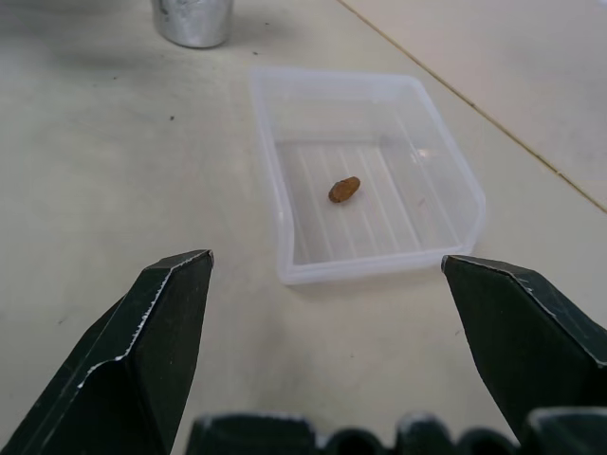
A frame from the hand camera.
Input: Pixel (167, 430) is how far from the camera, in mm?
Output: 67 millimetres
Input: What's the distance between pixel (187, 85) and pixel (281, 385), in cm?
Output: 20.8 centimetres
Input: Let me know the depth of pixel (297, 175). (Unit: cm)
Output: 23.4 centimetres
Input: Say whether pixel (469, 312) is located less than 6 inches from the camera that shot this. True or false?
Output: true
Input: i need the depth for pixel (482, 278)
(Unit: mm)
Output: 84 millimetres
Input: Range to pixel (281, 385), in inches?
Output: 6.1 inches
